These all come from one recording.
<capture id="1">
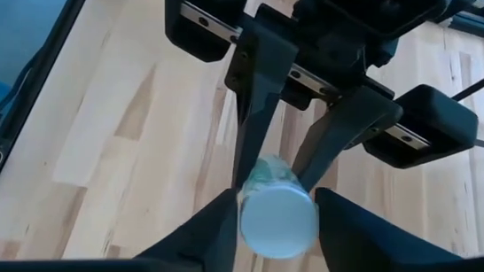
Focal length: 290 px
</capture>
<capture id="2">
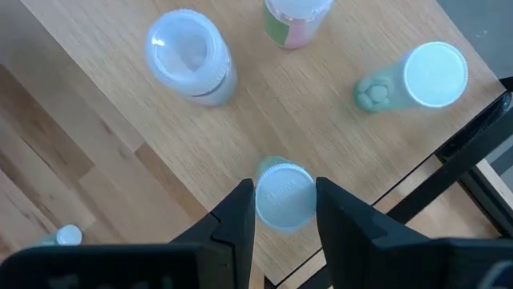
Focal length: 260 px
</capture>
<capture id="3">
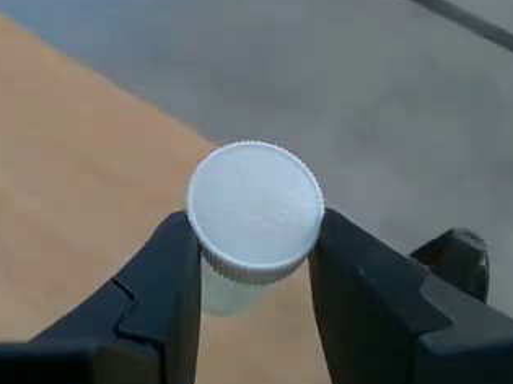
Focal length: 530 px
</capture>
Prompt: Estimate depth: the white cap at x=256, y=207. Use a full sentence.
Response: The distance between the camera and the white cap at x=256, y=207 comes out to 97 mm.

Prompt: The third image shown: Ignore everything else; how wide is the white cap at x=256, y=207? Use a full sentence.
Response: The true width of the white cap at x=256, y=207 is 25 mm.

